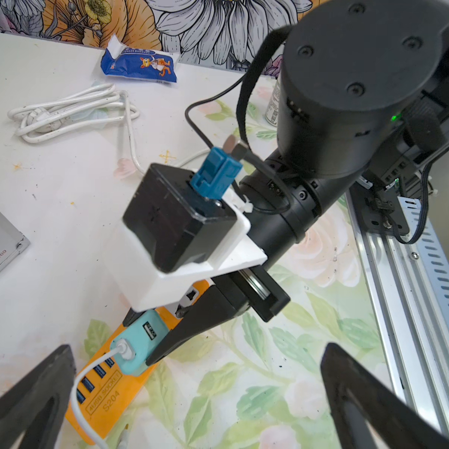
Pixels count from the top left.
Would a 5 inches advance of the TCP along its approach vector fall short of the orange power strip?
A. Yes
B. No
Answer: B. No
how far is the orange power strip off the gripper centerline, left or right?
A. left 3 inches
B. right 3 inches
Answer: A. left 3 inches
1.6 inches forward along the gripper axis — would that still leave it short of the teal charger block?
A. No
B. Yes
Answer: B. Yes
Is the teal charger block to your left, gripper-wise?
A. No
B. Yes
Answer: B. Yes
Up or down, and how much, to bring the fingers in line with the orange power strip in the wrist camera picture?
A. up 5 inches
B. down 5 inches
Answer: B. down 5 inches
